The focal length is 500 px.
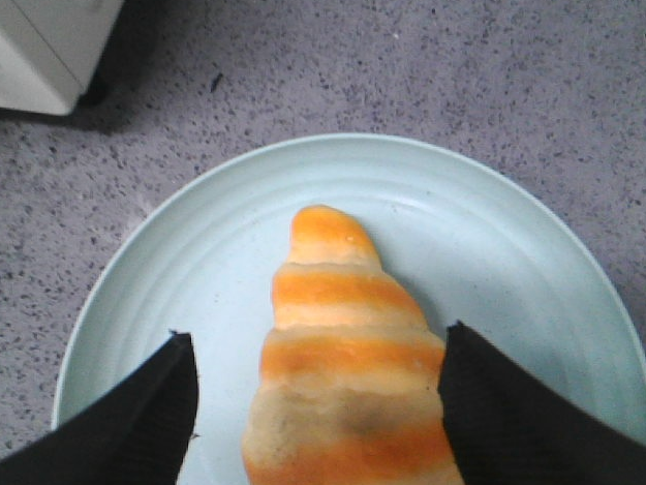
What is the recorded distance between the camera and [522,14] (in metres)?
0.26

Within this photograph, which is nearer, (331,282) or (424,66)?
(331,282)

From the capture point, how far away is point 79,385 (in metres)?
0.18

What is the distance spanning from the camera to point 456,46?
0.25m

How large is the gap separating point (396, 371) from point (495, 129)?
13.1cm

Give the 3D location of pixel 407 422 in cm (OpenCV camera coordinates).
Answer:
(2.4, 5.2, 14.8)

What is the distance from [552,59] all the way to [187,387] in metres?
0.23

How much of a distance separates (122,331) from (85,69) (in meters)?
0.11

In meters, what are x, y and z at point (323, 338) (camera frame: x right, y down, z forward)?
(0.000, 0.031, 0.163)

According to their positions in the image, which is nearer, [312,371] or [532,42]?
[312,371]

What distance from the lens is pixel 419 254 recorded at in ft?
0.69

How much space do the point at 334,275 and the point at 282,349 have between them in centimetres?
3.3

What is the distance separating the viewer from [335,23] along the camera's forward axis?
0.854 ft

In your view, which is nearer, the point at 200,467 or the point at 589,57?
the point at 200,467

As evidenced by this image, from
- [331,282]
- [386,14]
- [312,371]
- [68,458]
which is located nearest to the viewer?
[68,458]

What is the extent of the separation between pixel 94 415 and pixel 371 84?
0.668ft

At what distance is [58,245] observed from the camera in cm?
22.4

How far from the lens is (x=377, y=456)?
0.461ft

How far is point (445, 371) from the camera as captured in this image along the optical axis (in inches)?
4.45

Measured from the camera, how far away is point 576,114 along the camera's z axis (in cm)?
23.3

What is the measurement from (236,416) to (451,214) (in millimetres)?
115

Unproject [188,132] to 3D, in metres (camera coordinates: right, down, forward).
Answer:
(-0.064, -0.052, 0.241)

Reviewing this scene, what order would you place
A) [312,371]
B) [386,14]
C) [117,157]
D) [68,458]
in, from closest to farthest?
[68,458], [312,371], [117,157], [386,14]
